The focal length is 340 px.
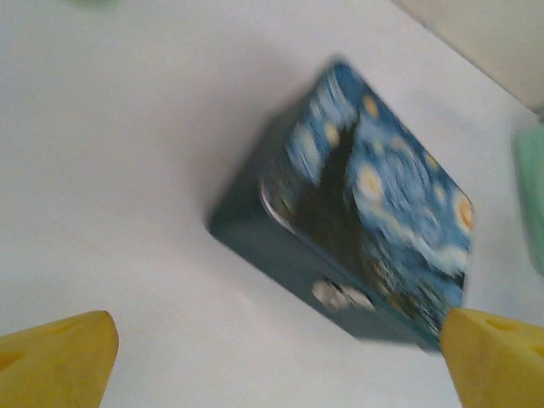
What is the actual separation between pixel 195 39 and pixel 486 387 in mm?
263

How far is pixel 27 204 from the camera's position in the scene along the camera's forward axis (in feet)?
0.551

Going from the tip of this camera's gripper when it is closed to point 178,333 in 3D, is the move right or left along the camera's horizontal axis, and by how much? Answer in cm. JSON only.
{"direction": "left", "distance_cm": 5.6}

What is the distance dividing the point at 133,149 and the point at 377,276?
16.4cm

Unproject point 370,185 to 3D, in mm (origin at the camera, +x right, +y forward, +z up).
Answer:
(60, 205, 11)

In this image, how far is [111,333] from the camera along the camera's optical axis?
0.306ft

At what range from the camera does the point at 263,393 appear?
0.708 feet

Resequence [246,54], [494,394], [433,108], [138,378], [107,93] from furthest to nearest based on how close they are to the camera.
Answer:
1. [433,108]
2. [246,54]
3. [107,93]
4. [138,378]
5. [494,394]

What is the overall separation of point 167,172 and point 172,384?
125 mm

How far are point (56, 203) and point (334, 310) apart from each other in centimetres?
18.4

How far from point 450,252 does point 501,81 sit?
560 mm

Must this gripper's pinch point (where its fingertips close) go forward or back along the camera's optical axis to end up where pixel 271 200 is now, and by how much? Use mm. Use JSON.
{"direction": "forward", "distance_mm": 68}

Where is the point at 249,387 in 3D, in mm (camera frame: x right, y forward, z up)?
(-15, 211, -117)

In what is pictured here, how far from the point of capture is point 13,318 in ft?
0.508

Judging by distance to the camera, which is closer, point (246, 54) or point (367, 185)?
point (367, 185)

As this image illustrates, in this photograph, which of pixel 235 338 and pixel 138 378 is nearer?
pixel 138 378

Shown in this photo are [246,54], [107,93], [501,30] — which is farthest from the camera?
[501,30]

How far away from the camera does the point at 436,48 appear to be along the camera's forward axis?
1.595 feet

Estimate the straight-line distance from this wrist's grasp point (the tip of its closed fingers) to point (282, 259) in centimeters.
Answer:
10.4

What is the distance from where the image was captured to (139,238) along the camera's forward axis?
195 mm

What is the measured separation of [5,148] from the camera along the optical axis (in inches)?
6.62

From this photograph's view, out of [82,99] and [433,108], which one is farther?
[433,108]

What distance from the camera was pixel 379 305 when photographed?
19.1 centimetres

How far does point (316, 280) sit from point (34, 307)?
14.8 cm

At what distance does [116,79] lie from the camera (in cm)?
20.8

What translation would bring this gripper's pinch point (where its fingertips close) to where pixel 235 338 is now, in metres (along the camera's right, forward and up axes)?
(-0.026, 0.120, -0.052)

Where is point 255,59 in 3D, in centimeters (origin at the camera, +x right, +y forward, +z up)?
(-1.4, 27.9, 12.1)
